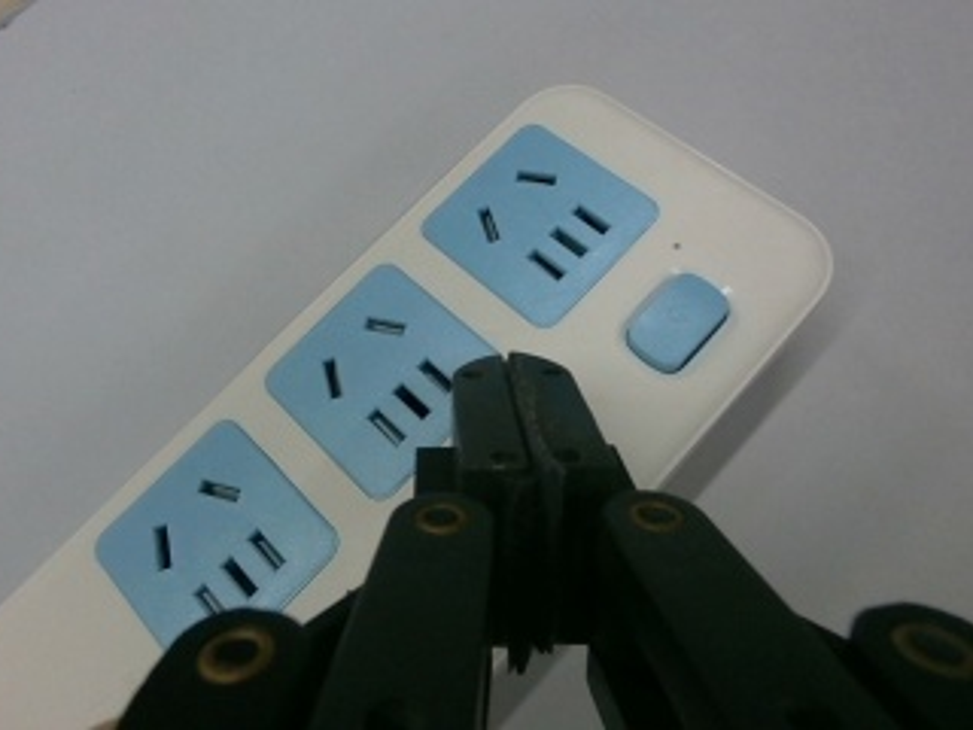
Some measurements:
Input: Actual length of the blue button near (x=682, y=311), please. A rough figure will do.
Output: Roughly 0.02 m.
Input: Need depth of the power strip near (x=594, y=253) from the camera. A rough figure will do.
Output: Roughly 0.13 m.
